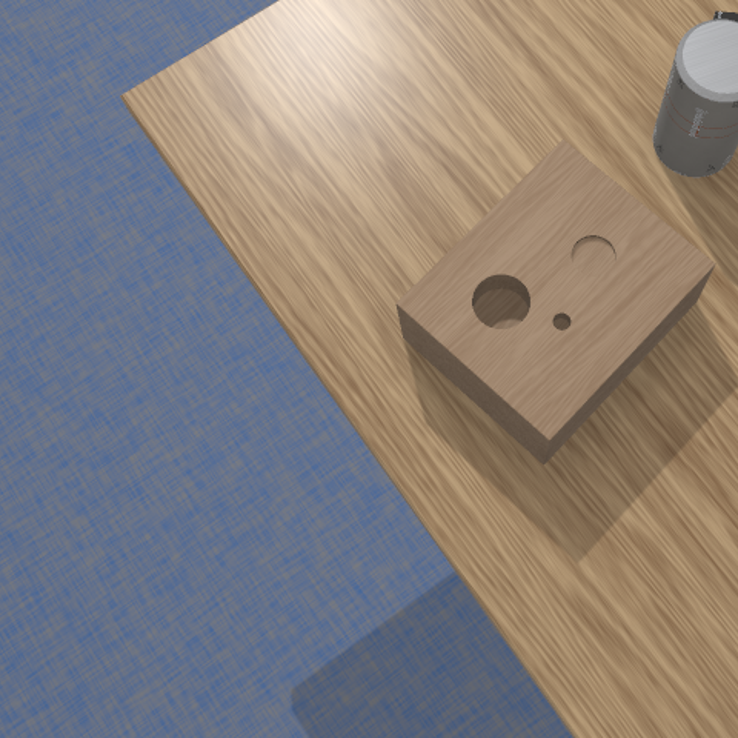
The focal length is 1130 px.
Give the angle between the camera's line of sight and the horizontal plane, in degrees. 72 deg
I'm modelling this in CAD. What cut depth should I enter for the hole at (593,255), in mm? 3 mm
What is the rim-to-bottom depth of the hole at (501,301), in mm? 27 mm
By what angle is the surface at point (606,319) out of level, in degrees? 0 deg
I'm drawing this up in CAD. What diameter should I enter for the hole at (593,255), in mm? 31 mm
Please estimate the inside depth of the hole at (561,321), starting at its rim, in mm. 11 mm
